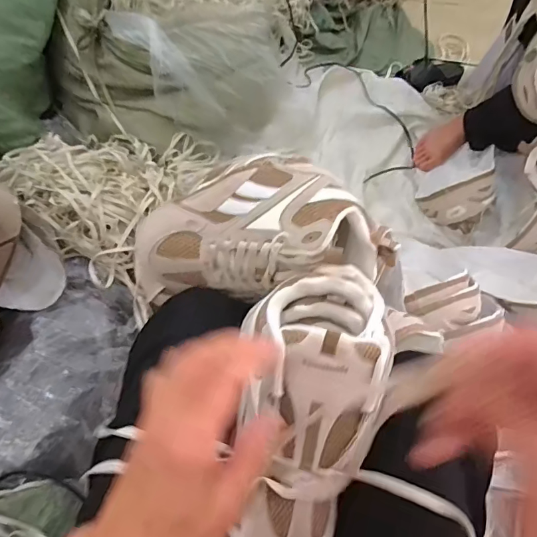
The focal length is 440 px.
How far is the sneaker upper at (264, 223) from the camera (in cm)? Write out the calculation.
Opposite edges: (135, 281), (396, 243)
Physical size: about 27.0 cm
Size in pixels = sqrt((396 - 135)^2 + (281 - 243)^2) = 264 px
Distance = focal length * physical size / size in pixels = 440 * 27.0 / 264 = 45.0 cm
